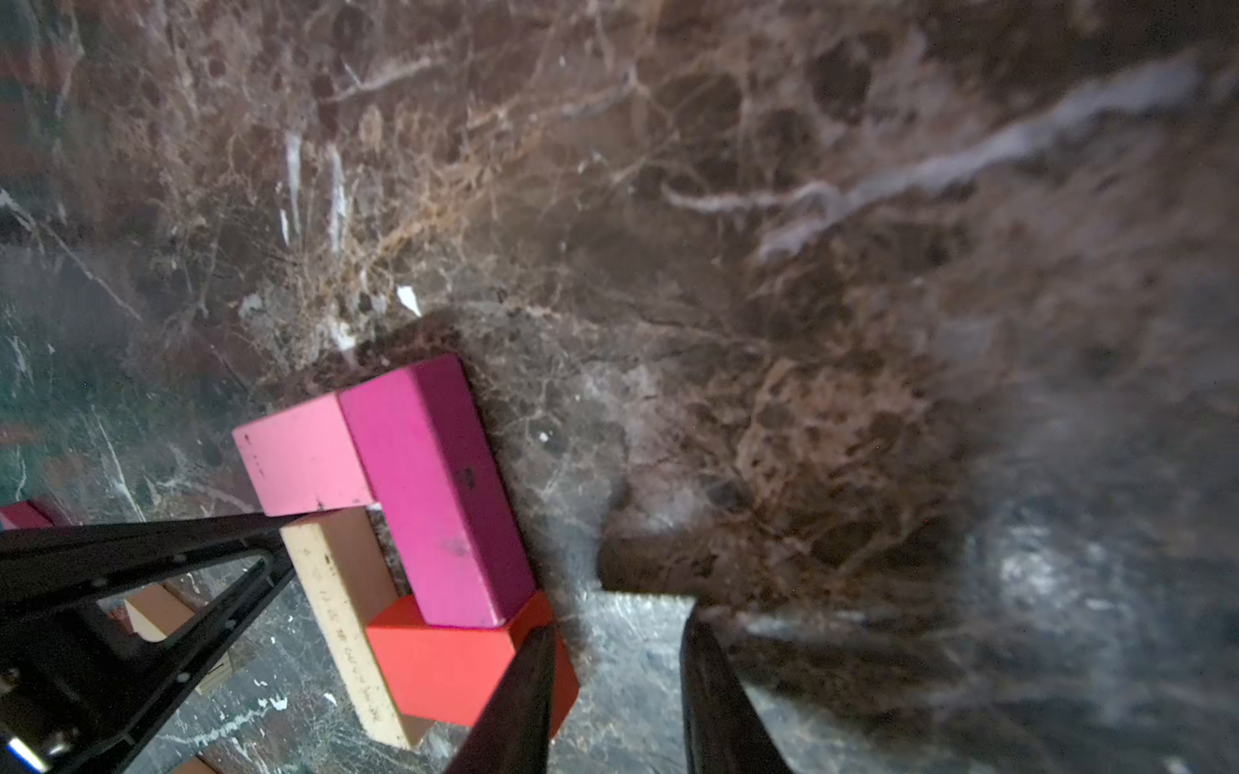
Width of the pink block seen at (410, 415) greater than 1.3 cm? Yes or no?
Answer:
yes
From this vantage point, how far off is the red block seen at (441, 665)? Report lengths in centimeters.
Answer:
Depth: 11.5 cm.
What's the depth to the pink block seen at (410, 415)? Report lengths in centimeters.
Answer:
9.6 cm.
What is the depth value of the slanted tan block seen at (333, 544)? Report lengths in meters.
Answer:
Its depth is about 0.131 m.
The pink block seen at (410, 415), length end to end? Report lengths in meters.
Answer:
Around 0.060 m long.
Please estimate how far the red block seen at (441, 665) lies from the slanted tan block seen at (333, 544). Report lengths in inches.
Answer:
About 1.9 in.
